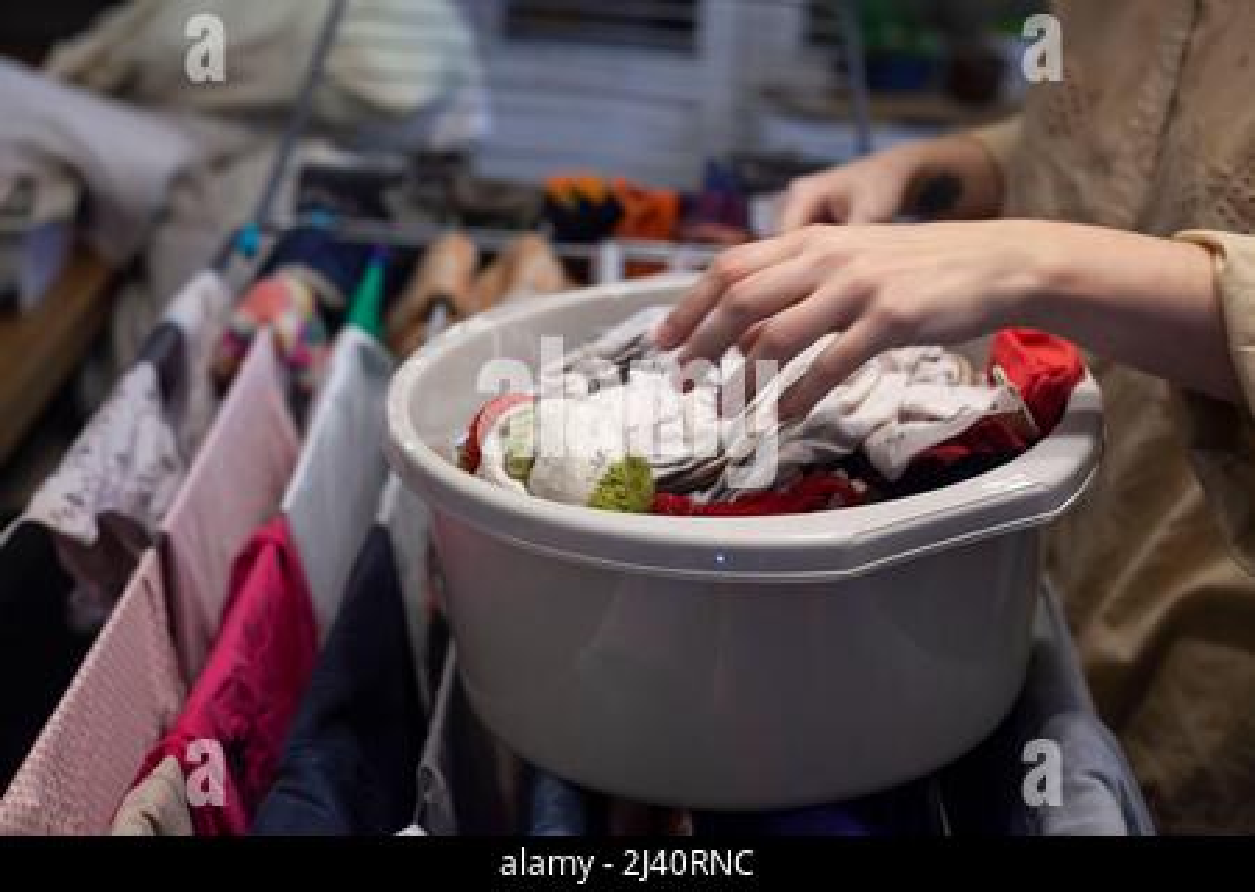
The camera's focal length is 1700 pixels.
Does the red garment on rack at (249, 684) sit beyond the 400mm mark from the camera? Yes.
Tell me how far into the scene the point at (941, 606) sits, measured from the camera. Relative to the camera, the point at (941, 606) sits at a depth of 905mm.
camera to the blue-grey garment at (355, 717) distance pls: The photo places the blue-grey garment at (355, 717) at a depth of 1034mm.
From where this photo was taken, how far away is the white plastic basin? In camera coordinates, the white plastic basin has a depth of 870mm.
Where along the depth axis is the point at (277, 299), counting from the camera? The point at (277, 299) appears at a camera distance of 1446mm.
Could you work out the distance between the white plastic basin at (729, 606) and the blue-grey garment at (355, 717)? A straight line from the white plastic basin at (729, 606) to the blue-grey garment at (355, 717) would be 285mm long.
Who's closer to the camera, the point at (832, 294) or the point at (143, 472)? Of the point at (143, 472) and the point at (832, 294), the one nearer the lens is the point at (832, 294).
